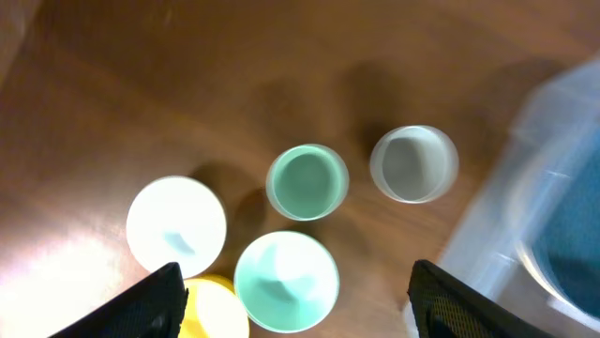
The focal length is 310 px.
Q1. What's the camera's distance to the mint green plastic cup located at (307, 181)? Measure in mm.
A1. ~388 mm

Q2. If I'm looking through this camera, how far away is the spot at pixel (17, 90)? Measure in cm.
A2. ~41.2 cm

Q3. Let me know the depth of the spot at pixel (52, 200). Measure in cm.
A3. ~41.4 cm

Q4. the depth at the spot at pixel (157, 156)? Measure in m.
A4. ~0.403 m

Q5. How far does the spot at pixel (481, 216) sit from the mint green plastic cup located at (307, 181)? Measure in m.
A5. ~0.225 m

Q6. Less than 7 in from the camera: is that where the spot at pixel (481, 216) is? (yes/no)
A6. No

